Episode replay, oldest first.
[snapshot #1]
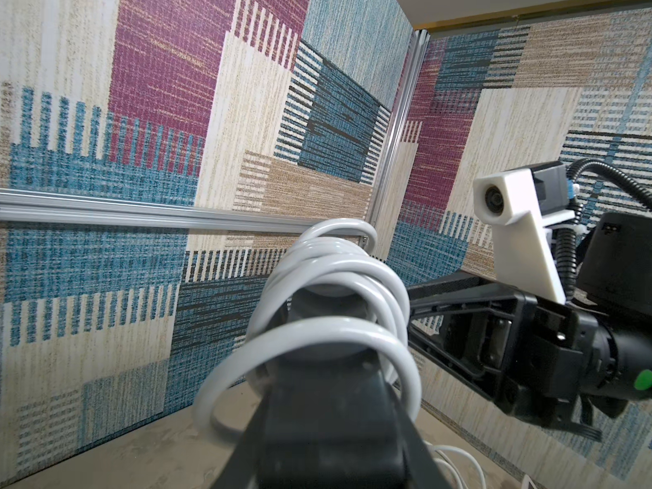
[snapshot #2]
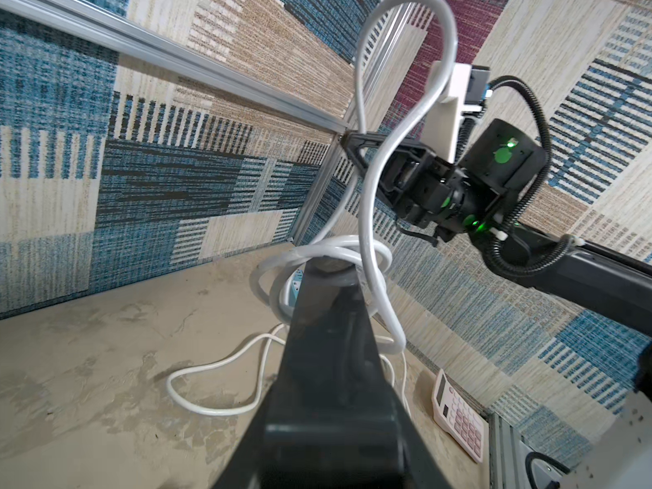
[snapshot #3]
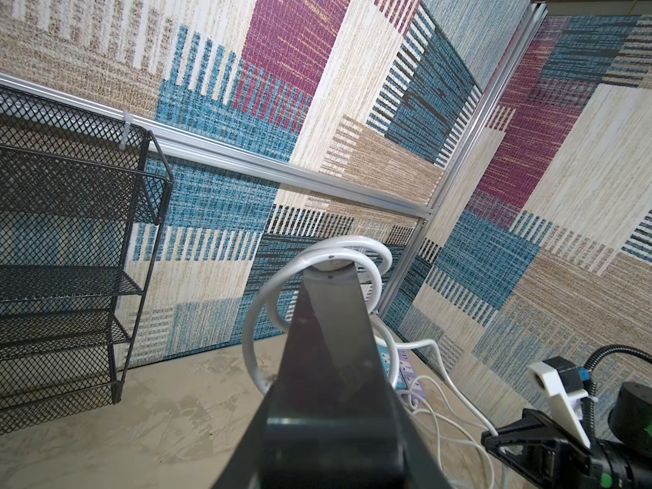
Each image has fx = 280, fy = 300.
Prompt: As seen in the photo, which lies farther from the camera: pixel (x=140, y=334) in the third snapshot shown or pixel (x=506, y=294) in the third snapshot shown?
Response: pixel (x=506, y=294) in the third snapshot shown

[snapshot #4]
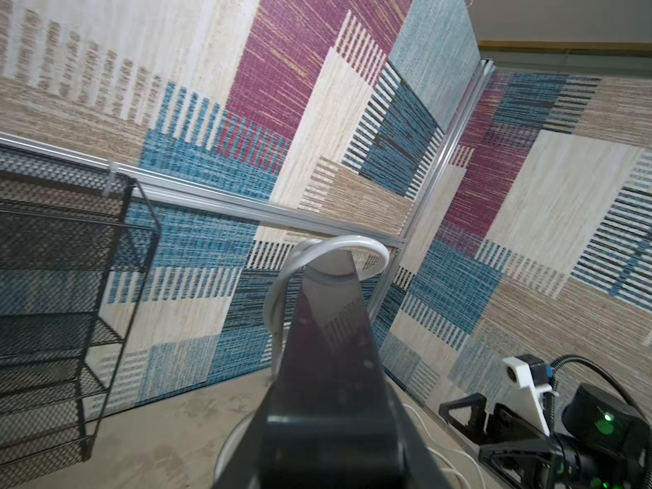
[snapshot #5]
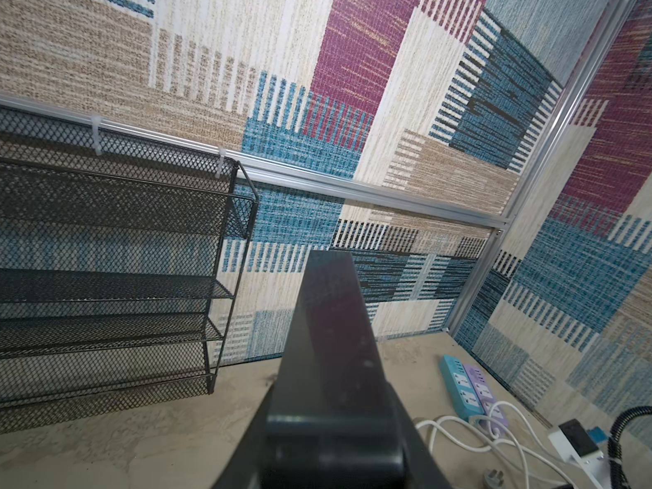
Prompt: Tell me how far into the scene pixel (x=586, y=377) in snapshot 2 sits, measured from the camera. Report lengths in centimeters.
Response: 61.8

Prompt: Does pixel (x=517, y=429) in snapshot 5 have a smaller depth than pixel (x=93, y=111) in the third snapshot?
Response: no

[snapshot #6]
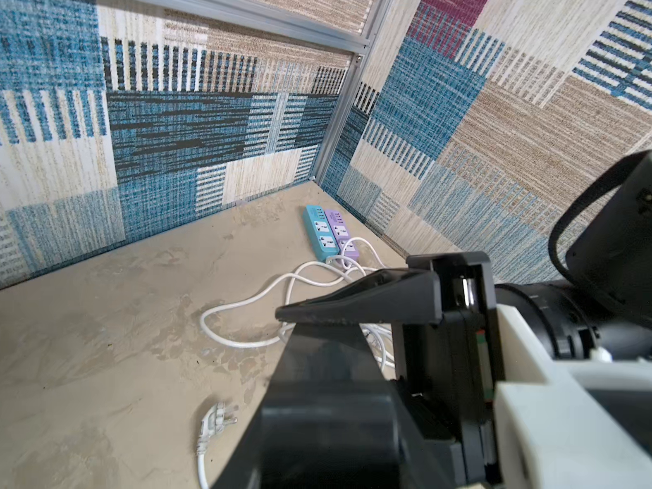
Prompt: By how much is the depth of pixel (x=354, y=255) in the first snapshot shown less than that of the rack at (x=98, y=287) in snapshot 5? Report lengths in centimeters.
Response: 27.9

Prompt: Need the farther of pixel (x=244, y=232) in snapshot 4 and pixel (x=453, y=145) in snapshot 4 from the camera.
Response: pixel (x=453, y=145) in snapshot 4

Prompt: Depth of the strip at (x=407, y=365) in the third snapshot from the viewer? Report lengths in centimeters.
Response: 74.8

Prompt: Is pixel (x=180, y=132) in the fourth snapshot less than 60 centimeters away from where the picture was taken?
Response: yes

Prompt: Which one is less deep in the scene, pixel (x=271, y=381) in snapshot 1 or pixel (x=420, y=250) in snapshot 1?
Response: pixel (x=271, y=381) in snapshot 1

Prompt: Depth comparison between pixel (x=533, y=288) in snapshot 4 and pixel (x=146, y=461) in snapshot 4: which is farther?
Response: pixel (x=533, y=288) in snapshot 4

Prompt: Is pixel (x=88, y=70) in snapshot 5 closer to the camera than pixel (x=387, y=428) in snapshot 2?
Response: no

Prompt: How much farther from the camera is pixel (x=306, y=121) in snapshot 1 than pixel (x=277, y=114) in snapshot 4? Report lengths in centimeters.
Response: 15.9

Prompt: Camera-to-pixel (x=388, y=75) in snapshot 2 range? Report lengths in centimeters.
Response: 70.5

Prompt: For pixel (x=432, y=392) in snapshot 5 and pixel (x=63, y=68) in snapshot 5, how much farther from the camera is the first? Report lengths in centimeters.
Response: 39.1

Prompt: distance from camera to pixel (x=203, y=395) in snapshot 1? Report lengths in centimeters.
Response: 8.2

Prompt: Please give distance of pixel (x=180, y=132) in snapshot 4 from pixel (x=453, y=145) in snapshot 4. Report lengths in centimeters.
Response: 77.1

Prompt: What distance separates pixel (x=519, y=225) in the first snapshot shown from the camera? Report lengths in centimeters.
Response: 18.4

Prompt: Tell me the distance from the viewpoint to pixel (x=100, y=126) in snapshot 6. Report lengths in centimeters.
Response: 37.7

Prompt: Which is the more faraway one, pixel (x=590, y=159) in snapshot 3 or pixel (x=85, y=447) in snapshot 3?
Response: pixel (x=590, y=159) in snapshot 3

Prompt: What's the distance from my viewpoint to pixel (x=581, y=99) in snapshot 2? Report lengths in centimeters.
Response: 52.9

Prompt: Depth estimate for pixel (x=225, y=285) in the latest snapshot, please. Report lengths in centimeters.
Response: 52.0

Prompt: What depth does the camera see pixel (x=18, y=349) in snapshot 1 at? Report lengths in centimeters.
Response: 36.7

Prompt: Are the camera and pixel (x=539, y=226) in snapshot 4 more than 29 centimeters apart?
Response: yes

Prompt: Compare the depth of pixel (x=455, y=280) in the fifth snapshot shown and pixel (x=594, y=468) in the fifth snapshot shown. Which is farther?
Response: pixel (x=455, y=280) in the fifth snapshot shown

